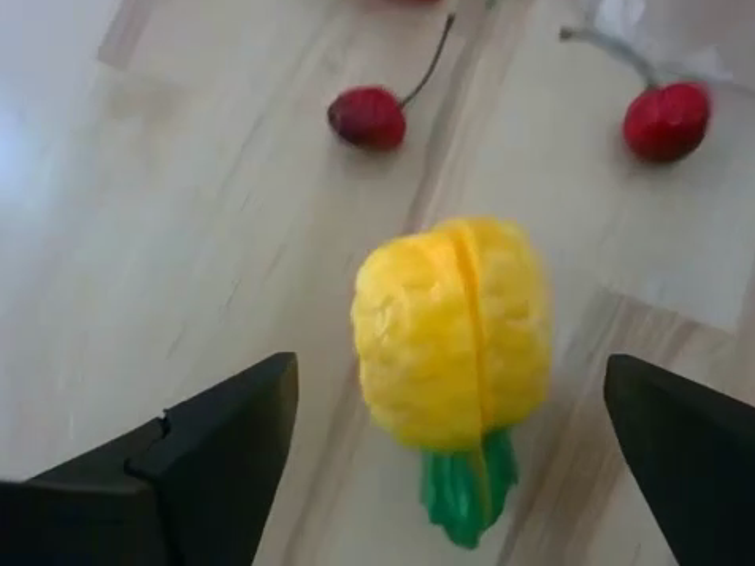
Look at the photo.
Depth aside, aligning with the yellow corn cob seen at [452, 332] needs a move of zero centimetres to the left and one centimetre up.
